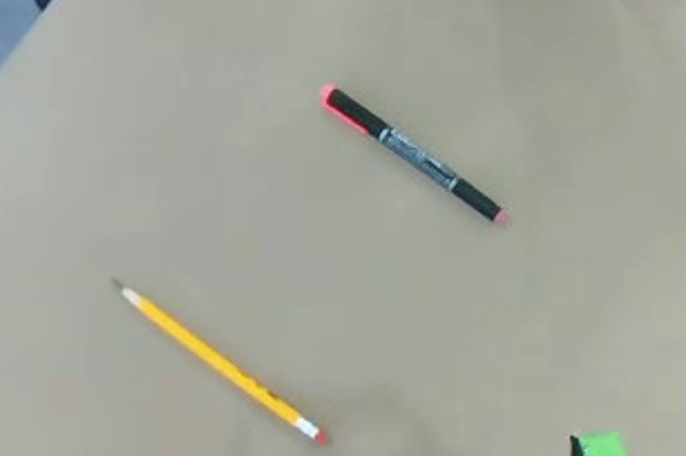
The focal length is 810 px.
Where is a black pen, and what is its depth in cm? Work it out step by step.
Position in the image: (410, 157)
Edge pixels: (322, 91), (503, 218)
Apparent size = √((503 − 322)² + (218 − 91)²) = 221 px
Physical size ≈ 13.6 cm
Distance from the camera = focal length × physical size ÷ apparent size = 810 × 13.6 ÷ 221 = 49.8 cm
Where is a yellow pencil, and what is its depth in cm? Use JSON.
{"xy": [220, 361], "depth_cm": 46.9}
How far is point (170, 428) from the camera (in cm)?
46.9
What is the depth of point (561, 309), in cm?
46.8
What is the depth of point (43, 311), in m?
0.491
